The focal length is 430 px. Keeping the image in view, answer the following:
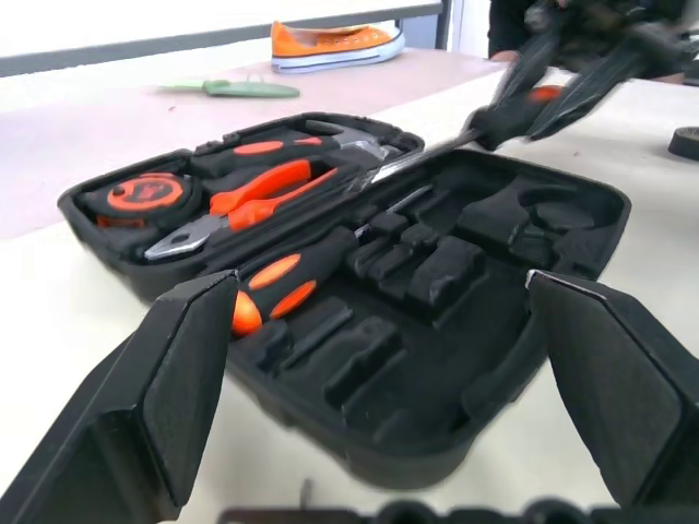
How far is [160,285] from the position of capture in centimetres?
20.5

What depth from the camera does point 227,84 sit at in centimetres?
55.3

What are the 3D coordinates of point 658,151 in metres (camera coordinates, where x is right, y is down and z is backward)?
(0.274, -0.100, -0.380)

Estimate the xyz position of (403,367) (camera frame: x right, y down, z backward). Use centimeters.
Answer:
(2.2, 4.2, -17.5)

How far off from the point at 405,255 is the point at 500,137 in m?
0.097

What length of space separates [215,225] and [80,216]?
76mm

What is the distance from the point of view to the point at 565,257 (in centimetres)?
21.2

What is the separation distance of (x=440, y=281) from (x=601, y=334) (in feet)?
0.412

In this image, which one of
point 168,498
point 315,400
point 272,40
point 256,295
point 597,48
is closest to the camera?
point 168,498

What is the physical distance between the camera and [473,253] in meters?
0.218

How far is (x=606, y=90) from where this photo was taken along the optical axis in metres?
0.229

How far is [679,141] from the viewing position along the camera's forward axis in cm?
37.1

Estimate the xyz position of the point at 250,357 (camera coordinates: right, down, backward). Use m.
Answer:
(-0.036, 0.034, -0.159)

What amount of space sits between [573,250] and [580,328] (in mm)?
152

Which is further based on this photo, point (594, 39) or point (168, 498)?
point (594, 39)

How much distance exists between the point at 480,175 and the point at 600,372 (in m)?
0.248

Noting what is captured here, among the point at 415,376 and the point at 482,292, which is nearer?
the point at 415,376

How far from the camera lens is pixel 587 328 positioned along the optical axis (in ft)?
0.262

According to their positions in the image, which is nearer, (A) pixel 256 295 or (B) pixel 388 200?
(A) pixel 256 295

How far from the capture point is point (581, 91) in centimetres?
22.9

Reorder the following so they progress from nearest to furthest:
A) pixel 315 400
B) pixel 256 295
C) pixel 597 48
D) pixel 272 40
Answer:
1. pixel 315 400
2. pixel 256 295
3. pixel 597 48
4. pixel 272 40

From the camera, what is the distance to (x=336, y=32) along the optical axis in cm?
69.0

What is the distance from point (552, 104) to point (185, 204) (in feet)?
0.706
